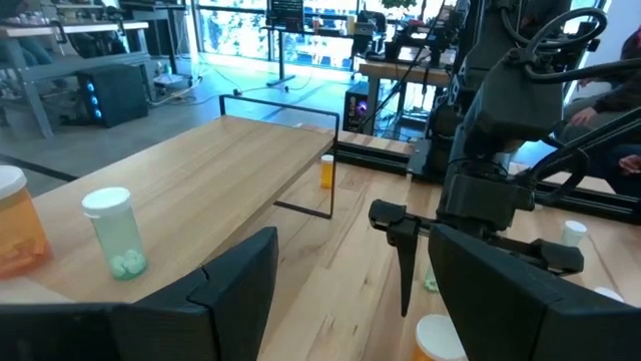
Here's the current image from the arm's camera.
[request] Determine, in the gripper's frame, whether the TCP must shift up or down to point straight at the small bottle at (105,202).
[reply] down
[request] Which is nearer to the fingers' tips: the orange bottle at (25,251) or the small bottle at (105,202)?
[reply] small bottle
